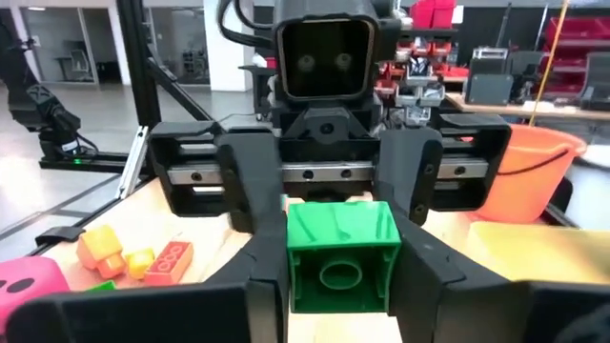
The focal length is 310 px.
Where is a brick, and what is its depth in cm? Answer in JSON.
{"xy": [293, 276], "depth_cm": 8.9}
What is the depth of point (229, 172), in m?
0.147
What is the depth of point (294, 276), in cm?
9.0
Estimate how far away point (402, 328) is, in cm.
8.5
